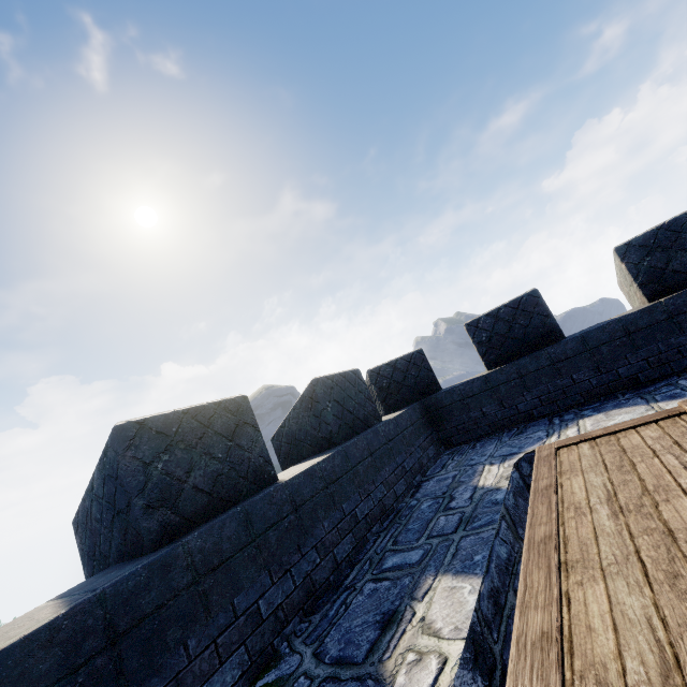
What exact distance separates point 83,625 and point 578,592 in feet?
8.67

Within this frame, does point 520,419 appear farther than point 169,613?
Yes

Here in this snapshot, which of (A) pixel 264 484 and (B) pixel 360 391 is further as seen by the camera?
(B) pixel 360 391

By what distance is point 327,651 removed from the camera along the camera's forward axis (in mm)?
2271

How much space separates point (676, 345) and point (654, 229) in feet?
5.64

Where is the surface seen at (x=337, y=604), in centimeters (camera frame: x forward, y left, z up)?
(279, 5, -212)

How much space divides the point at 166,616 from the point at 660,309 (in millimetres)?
6532

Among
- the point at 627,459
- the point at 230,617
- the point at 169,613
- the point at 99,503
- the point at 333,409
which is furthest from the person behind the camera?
the point at 333,409

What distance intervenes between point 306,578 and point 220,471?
1.19m

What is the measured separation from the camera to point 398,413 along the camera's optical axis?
5723mm

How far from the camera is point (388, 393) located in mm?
6938

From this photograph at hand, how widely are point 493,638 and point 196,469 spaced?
7.99ft

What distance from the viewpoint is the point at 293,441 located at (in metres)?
5.04

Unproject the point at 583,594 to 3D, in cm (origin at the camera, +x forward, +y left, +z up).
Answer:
(182, -127, -133)

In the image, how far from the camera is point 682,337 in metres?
4.73

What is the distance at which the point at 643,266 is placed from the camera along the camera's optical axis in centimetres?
511

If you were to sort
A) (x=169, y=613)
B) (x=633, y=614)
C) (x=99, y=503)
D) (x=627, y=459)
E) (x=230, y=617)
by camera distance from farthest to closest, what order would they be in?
(x=627, y=459) → (x=99, y=503) → (x=230, y=617) → (x=169, y=613) → (x=633, y=614)

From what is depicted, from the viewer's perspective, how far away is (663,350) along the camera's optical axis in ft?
15.9

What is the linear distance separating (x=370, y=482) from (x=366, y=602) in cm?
169

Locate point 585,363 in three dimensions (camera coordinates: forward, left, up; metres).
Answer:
(5.30, -3.74, -0.31)

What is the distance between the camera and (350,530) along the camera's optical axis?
3.65 meters

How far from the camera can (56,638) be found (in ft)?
5.66

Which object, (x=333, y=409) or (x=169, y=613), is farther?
(x=333, y=409)
